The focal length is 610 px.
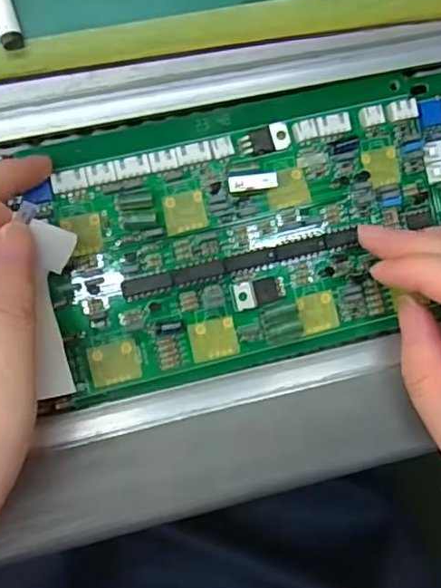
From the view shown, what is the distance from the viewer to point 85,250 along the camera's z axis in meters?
0.232

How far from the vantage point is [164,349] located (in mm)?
234

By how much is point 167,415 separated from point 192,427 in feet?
0.033

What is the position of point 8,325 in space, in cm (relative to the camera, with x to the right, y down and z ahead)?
(-5.9, 0.9, 17.2)

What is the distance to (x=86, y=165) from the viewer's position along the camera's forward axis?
0.225 m

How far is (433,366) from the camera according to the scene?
210 mm

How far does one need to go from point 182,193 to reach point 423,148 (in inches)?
3.84

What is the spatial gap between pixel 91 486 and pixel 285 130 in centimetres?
15.1

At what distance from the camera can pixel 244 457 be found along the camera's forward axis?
229 millimetres

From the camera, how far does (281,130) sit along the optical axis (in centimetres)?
23.6

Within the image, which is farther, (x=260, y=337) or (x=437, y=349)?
(x=260, y=337)

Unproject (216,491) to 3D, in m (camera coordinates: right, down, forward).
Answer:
(-0.001, 0.073, 0.228)

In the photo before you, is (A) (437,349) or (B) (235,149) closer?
(A) (437,349)

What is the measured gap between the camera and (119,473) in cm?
22.4

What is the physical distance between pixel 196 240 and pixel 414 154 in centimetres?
9.4

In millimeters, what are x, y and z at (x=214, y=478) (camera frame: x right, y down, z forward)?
(-2, 68, 228)

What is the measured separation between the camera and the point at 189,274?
0.765ft

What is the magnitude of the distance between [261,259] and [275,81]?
0.222 feet

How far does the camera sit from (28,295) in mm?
180

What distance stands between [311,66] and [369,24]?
0.087 feet
